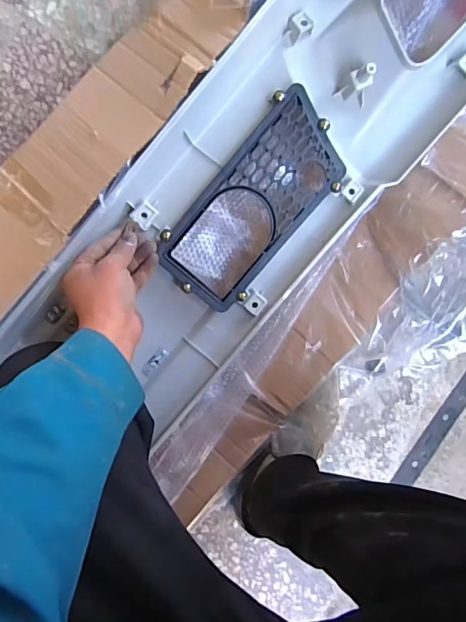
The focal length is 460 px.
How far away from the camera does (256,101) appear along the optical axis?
22.82 inches

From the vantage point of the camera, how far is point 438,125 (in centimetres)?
59.9

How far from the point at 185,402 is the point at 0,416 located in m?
0.303

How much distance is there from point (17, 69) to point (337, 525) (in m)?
0.685

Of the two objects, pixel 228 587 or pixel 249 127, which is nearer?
pixel 228 587

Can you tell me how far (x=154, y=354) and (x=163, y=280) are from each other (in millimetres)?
103

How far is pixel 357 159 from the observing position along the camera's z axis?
62.9 cm

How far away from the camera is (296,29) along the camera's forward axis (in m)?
0.563

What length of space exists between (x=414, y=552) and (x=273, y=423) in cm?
28.2

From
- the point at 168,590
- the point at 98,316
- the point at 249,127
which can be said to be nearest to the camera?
the point at 168,590

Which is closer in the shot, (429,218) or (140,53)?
(140,53)

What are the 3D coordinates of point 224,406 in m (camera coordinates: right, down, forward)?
(-0.012, 0.131, 0.635)

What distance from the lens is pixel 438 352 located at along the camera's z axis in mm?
716

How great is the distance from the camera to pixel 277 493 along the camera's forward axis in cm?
57.1

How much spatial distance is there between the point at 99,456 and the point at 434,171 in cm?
53.4

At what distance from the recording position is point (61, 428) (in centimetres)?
37.9

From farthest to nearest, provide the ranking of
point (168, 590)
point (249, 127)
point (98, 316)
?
1. point (249, 127)
2. point (98, 316)
3. point (168, 590)

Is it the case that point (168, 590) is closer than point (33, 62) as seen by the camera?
Yes

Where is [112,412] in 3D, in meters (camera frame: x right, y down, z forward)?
(-0.113, 0.095, 0.434)

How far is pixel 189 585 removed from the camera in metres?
0.388

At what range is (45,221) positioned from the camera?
19.86 inches

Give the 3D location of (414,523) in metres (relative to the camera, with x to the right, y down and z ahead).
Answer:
(0.161, 0.189, 0.412)

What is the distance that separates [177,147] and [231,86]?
0.101 meters
